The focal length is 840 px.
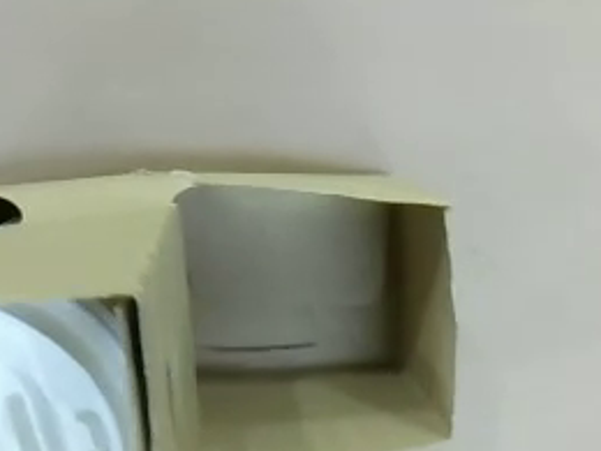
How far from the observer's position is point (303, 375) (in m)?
0.362

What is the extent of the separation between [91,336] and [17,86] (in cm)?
19.7

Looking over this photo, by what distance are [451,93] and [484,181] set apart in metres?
0.041

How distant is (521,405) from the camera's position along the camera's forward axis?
1.241ft

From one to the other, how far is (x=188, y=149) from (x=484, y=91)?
0.132 m

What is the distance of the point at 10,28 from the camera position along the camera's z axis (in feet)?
1.108

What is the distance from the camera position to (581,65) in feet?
1.206

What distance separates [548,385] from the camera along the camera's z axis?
37.9cm

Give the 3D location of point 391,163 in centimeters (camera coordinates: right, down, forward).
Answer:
(4.0, -2.7, 36.1)

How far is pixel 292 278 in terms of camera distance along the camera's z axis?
0.361 metres

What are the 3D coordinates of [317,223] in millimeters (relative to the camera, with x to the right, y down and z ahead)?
(8, -1, 360)

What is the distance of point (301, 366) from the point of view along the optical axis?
364mm

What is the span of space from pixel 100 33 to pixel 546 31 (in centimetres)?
19.6

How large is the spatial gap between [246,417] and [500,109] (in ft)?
0.569

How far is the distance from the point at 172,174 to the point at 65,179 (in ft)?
0.181

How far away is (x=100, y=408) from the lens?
6.96 inches

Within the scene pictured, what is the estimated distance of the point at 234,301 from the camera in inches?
14.13

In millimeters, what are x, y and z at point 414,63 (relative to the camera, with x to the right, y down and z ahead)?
(50, -70, 359)
